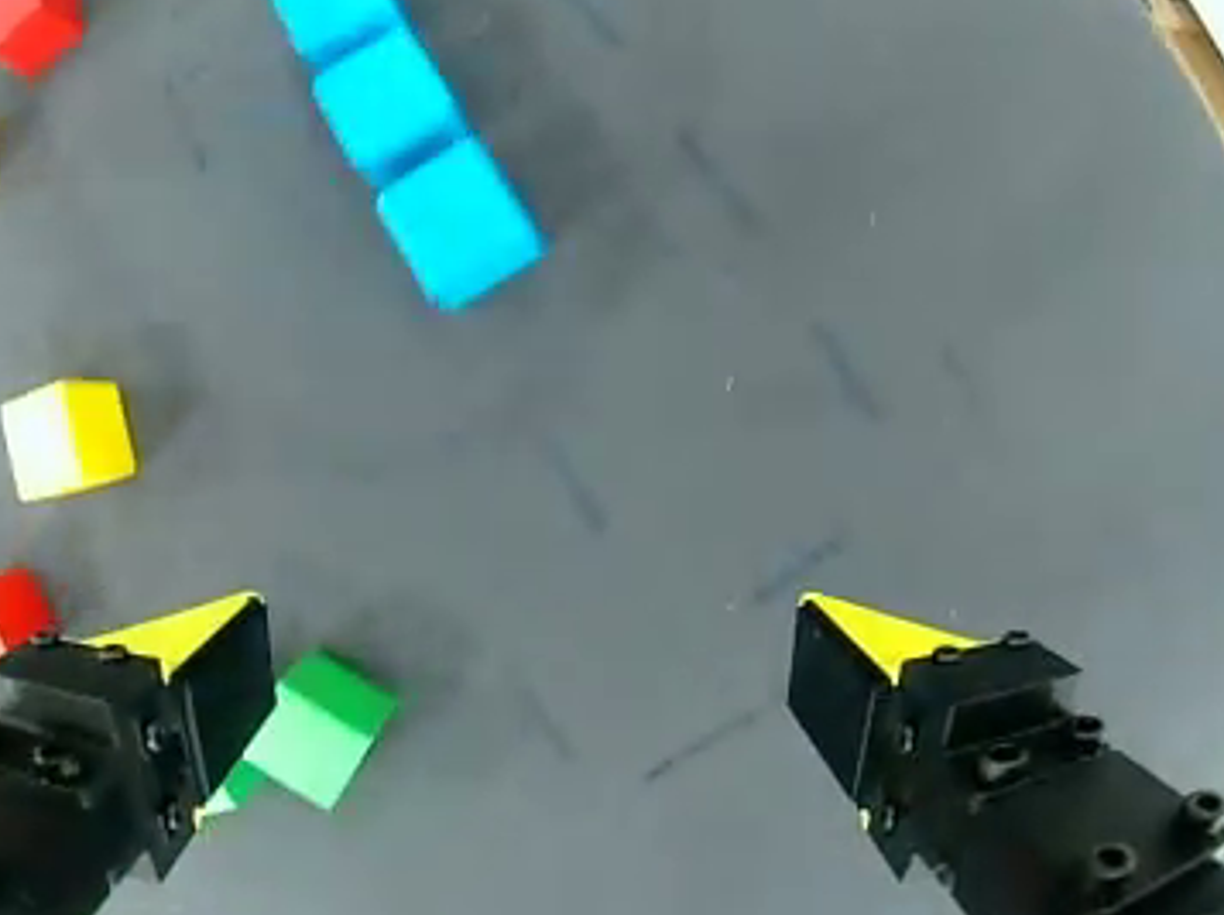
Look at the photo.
[request] The red cube at (36, 15) doesn't move. Which direction in the frame, up or down, does the blue cube at (461, 231) have to travel to reach it?
[reply] up
[request] The yellow cube at (66, 430) doesn't move. Which direction in the frame, up or down, does the blue cube at (461, 231) have to travel to reach it?
[reply] down
[request] Does the blue cube at (461, 231) measure narrower than 1.5 cm?
[reply] no
[request] So in this shot, is the red cube at (36, 15) right or left of the blue cube at (461, 231)?
[reply] left
[request] As the image shows it, is the blue cube at (461, 231) left or right of the yellow cube at (66, 430)?
[reply] right
